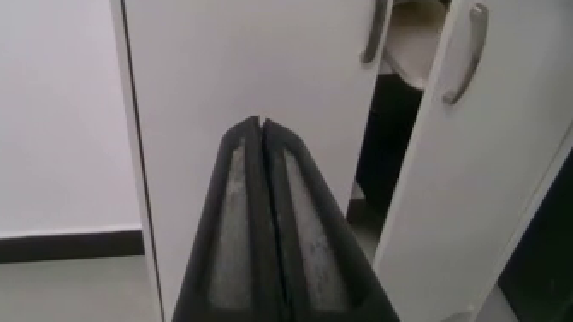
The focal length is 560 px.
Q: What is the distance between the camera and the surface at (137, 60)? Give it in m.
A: It's roughly 0.48 m from the lens.
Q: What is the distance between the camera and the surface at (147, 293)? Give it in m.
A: It's roughly 1.00 m from the lens.
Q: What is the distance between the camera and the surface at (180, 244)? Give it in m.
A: It's roughly 0.66 m from the lens.
